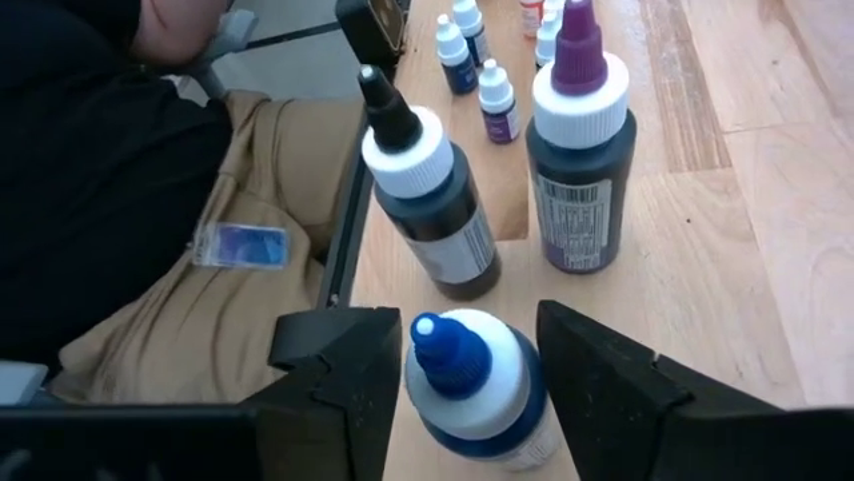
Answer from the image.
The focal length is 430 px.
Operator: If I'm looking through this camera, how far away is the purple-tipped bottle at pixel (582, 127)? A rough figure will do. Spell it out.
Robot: One hundred twenty-three millimetres.
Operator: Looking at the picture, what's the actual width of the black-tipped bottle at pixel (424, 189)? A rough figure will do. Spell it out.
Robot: Thirty-three millimetres.
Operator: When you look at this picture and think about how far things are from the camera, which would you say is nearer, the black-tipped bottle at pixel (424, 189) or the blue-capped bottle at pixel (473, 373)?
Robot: The blue-capped bottle.
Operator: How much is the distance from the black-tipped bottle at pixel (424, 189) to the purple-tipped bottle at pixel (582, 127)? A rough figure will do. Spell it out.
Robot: Fifty millimetres.
